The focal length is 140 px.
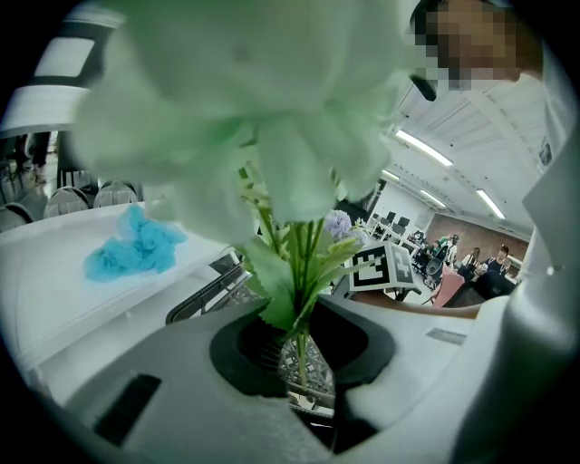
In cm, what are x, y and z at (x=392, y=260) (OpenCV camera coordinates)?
(13.0, 4.0, 15.4)

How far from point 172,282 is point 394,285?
1.610 feet

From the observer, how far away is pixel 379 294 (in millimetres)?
180

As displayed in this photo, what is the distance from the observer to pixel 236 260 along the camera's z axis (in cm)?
85.6

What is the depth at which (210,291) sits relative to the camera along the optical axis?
30.9cm

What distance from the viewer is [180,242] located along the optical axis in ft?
1.40

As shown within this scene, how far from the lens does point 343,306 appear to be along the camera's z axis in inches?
3.24

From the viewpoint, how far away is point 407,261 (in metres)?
0.17

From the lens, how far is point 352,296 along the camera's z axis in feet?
0.59

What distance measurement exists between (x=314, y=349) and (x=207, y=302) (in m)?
0.29

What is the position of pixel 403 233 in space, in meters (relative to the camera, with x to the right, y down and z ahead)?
(3.115, 0.097, 3.256)

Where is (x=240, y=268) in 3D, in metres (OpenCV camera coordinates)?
(-0.177, 0.130, 0.432)

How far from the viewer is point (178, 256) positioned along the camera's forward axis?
371mm

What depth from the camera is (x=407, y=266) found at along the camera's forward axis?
0.17m
